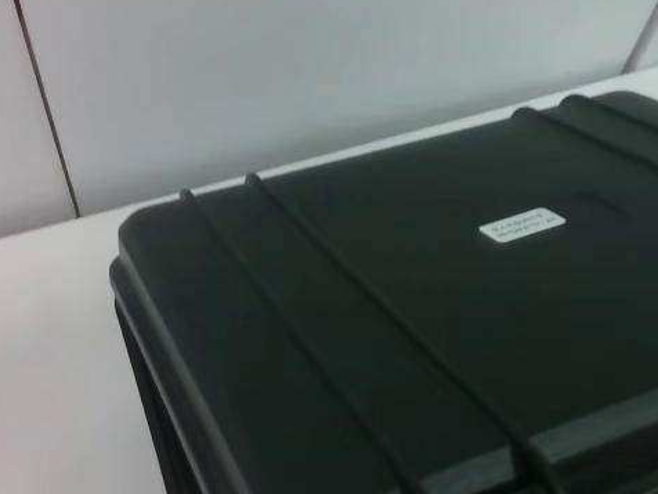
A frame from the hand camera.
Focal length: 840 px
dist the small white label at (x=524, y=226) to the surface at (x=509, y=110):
0.258 metres
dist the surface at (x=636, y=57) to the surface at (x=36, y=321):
0.445 metres
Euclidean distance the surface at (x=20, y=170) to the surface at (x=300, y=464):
0.297 metres
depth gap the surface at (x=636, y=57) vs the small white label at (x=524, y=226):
0.259 metres
